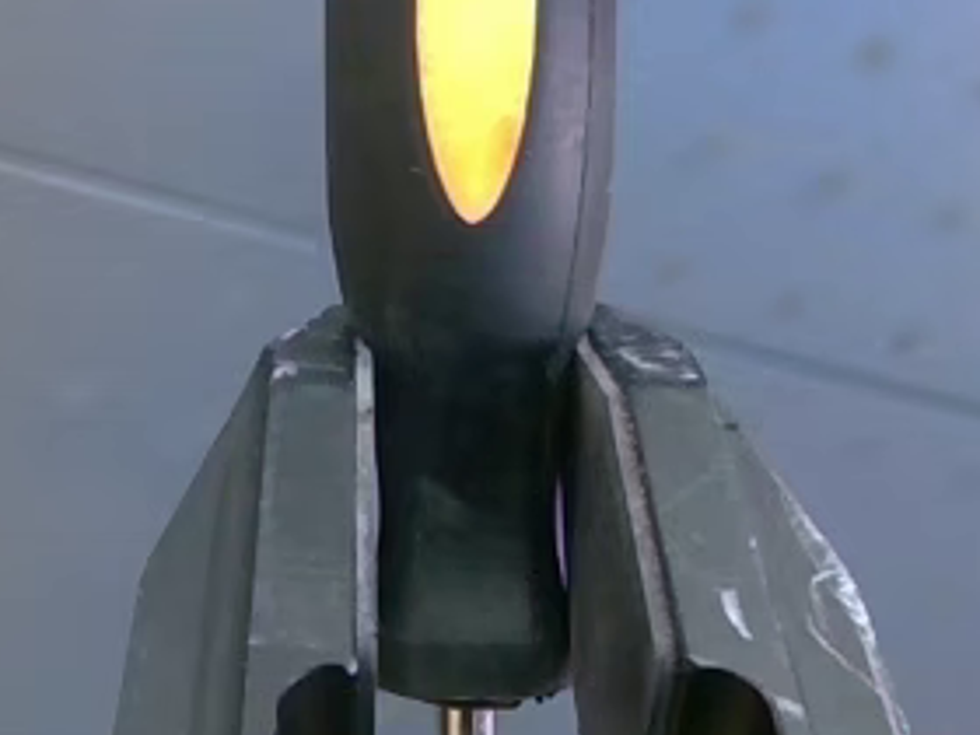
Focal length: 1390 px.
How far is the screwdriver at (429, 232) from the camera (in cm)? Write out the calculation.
Physical size ≈ 2.2 cm
Endpoints: (334, 232), (603, 232)
Apparent size = 603 − 334 = 269 px
Distance = focal length × physical size ÷ apparent size = 1390 × 2.2 ÷ 269 = 11.4 cm
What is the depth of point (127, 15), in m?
0.237
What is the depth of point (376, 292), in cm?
11.2
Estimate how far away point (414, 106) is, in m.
0.108
